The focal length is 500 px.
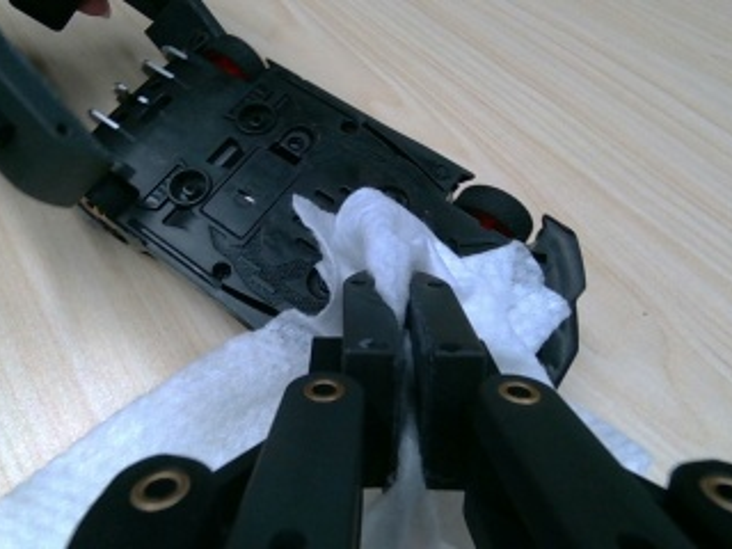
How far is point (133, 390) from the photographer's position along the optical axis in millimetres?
127

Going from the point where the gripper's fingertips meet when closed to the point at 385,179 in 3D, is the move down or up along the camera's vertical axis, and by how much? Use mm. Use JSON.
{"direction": "up", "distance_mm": 30}

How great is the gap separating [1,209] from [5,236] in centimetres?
1.3

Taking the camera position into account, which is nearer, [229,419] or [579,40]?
[229,419]

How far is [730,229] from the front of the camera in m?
0.183

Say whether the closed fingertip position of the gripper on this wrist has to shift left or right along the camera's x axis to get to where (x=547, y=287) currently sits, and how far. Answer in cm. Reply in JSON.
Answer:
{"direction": "right", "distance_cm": 3.6}

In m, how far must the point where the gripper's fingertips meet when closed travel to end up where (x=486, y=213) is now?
0.034

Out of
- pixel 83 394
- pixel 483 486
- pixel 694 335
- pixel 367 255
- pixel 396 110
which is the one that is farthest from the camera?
pixel 396 110

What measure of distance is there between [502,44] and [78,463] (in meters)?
0.244

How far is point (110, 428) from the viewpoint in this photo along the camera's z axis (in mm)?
98

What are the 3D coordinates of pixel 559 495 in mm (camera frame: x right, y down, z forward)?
(19, 22, 50)

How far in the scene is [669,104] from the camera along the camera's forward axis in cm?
22.6

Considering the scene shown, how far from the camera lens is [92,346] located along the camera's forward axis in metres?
0.133

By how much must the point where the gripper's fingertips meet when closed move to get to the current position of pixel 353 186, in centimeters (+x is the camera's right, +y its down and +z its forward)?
(-0.7, -2.9, 1.2)

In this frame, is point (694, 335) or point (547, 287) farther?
point (694, 335)

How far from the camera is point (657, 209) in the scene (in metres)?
0.186

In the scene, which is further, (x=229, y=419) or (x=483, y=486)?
(x=229, y=419)

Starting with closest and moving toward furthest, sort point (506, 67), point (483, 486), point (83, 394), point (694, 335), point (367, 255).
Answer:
point (483, 486)
point (367, 255)
point (83, 394)
point (694, 335)
point (506, 67)

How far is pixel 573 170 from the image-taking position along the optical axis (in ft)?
0.636

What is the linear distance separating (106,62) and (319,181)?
146mm

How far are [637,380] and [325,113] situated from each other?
115 millimetres

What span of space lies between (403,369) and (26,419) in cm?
10.1

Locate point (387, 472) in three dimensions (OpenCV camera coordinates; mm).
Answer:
(3, 30, 76)

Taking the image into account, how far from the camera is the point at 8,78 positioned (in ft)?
0.340

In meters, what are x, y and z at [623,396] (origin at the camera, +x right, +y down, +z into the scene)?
(0.071, 0.034, 0.140)

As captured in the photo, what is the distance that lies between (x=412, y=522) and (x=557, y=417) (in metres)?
0.033

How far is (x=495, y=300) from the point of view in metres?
0.100
